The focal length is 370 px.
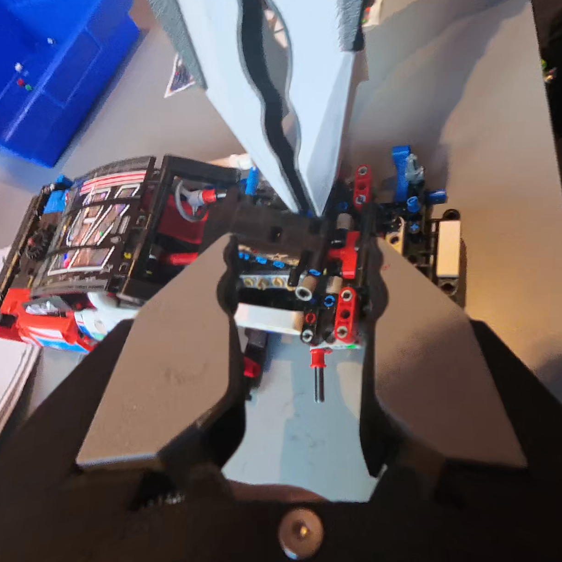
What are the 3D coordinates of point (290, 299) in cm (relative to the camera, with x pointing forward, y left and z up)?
(17.2, -0.5, -0.8)

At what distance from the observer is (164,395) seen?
0.246 feet

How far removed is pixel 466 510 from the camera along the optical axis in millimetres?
55

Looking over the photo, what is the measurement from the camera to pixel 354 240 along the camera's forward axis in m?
0.165

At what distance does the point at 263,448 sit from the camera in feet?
0.602

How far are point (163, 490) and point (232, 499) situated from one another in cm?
1.5

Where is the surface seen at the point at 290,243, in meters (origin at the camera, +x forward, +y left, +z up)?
(0.161, -0.005, 0.016)

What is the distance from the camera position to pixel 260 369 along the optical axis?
191mm

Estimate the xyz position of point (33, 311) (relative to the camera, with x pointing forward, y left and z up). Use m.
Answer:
(0.222, 0.140, -0.017)

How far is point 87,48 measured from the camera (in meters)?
0.378

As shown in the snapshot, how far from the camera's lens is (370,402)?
0.073 meters

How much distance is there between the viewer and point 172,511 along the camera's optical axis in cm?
5.4

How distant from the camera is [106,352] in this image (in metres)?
0.085
